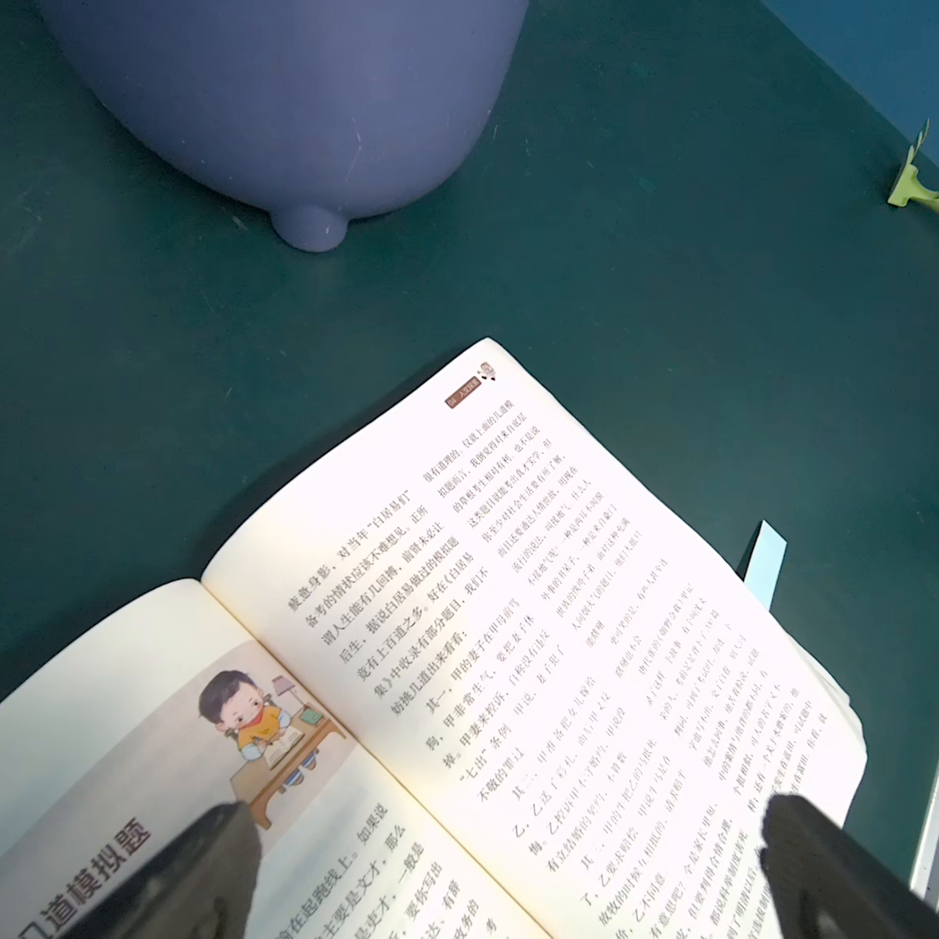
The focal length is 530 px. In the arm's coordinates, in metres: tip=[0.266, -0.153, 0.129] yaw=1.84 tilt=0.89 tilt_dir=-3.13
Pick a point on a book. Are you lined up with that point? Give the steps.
Book: pixel (501, 712)
Going straight down, the gripper lands at: (429, 749)
Gap right in the image ≈ 0.027 m
Gap up in the image ≈ 0.011 m
Image right, in the arm's axes = (cos(yaw), sin(yaw)) = (cos(1.84), sin(1.84)) = (-0.266, 0.964)
Image up, in the arm's axes = (-sin(yaw), cos(yaw)) = (-0.964, -0.266)
Move = gap right · image right + gap up · image up = 0.027 · (-0.266, 0.964) + 0.011 · (-0.964, -0.266) = (-0.018, 0.023) m
New position = tip + move = (0.266, -0.153) + (-0.018, 0.023) = (0.248, -0.130) m
Distance to move = √((-0.018)² + 0.023²) = 0.029 m
Lined up (within 0.02 m)? 0.029 ≥ 0.02, so no
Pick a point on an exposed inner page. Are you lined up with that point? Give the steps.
Exposed inner page: pixel (544, 653)
Going straight down, the gripper lands at: (429, 749)
Gap right in the image ≈ 0.045 m
Gap up in the image ≈ 0.031 m
Image right, in the arm's axes = (cos(yaw), sin(yaw)) = (cos(1.84), sin(1.84)) = (-0.266, 0.964)
Image up, in the arm's axes = (-sin(yaw), cos(yaw)) = (-0.964, -0.266)
Move = gap right · image right + gap up · image up = 0.045 · (-0.266, 0.964) + 0.031 · (-0.964, -0.266) = (-0.042, 0.035) m
New position = tip + move = (0.266, -0.153) + (-0.042, 0.035) = (0.224, -0.118) m
Distance to move = √((-0.042)² + 0.035²) = 0.055 m
Lined up (within 0.02 m)? 0.055 ≥ 0.02, so no
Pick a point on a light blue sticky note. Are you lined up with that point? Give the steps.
Light blue sticky note: pixel (768, 552)
Going straight down, the gripper lands at: (429, 749)
Gap right in the image ≈ 0.174 m
Gap up in the image ≈ 0.082 m
Image right, in the arm's axes = (cos(yaw), sin(yaw)) = (cos(1.84), sin(1.84)) = (-0.266, 0.964)
Image up, in the arm's axes = (-sin(yaw), cos(yaw)) = (-0.964, -0.266)
Move = gap right · image right + gap up · image up = 0.174 · (-0.266, 0.964) + 0.082 · (-0.964, -0.266) = (-0.125, 0.146) m
New position = tip + move = (0.266, -0.153) + (-0.125, 0.146) = (0.141, -0.007) m
Distance to move = √((-0.125)² + 0.146²) = 0.192 m
Lined up (within 0.02 m)? 0.192 ≥ 0.02, so no
